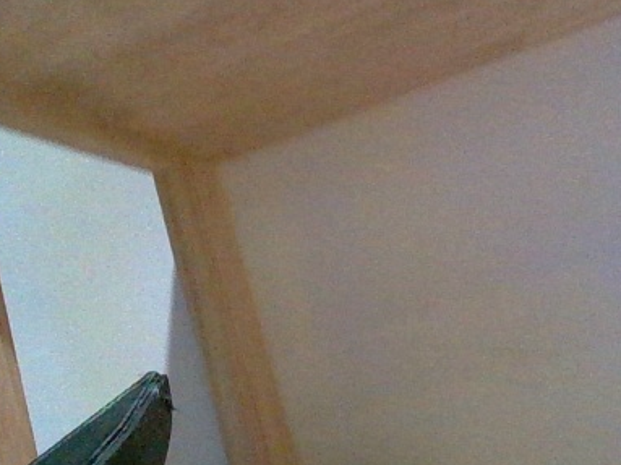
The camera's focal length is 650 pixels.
- Point column 292, row 409 or point column 179, row 49: which one is farther away from the camera?
= point column 292, row 409
- In terms of distance to the camera, which is greater: point column 278, row 439 or point column 39, row 52?
= point column 278, row 439
- What's the z-distance of point column 417, row 33 from the camera? Measure in millimeters.
= 325
- How far from the camera would you say point column 193, row 401 is? Measure in millimeters.
= 425
- How far does point column 273, row 443 lie from the point of view of this shot? Measure in millimeters.
= 436
